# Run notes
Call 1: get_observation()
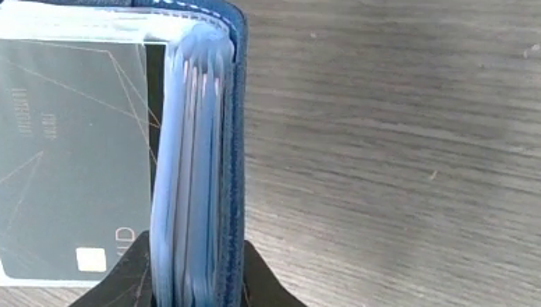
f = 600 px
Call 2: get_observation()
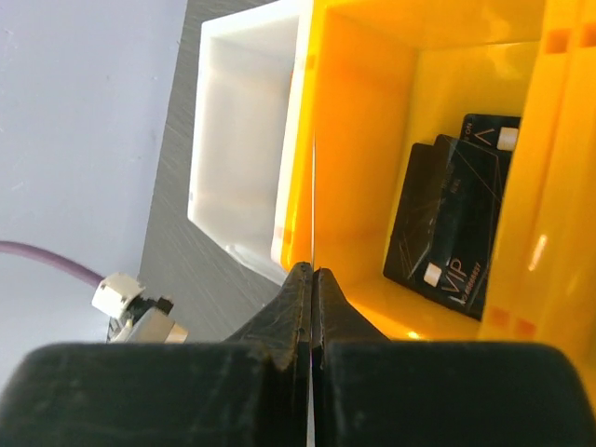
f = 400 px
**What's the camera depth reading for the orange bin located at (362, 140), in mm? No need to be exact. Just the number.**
221

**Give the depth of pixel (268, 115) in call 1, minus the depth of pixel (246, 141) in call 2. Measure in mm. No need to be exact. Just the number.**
-77

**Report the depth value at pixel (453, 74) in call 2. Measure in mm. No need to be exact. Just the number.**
214

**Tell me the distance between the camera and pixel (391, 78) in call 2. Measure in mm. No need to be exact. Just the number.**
221

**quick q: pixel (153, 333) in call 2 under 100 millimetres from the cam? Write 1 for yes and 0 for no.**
0

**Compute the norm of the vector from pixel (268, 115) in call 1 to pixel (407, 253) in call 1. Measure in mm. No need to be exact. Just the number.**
74

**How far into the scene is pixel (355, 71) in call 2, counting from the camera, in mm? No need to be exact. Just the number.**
207

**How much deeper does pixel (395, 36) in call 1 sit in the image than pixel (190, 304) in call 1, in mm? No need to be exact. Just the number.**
119

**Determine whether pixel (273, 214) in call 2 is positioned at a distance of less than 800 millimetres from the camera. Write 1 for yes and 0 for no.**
1

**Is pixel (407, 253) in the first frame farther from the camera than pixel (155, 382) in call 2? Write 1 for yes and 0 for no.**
1

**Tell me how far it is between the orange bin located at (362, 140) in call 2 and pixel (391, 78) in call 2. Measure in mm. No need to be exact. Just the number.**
38

